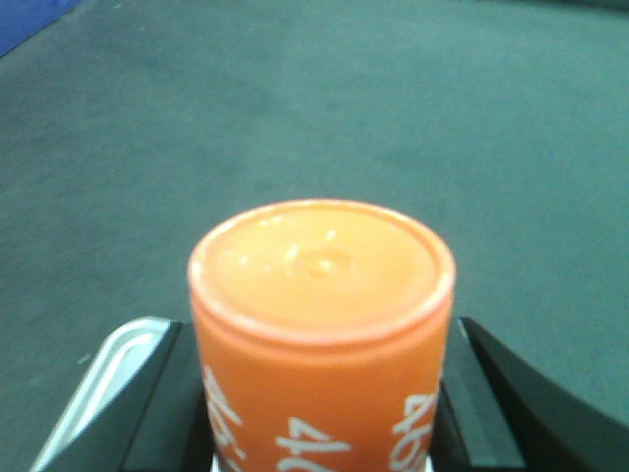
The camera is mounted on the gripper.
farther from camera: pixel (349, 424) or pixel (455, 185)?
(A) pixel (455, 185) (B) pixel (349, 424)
(A)
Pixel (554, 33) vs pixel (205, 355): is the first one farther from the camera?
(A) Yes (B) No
(A)
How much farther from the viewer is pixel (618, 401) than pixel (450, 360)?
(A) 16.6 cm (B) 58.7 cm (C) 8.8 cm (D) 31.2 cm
(A)
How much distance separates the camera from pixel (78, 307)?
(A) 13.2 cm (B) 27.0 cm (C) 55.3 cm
(B)
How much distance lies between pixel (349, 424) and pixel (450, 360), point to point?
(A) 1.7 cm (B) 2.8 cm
(B)
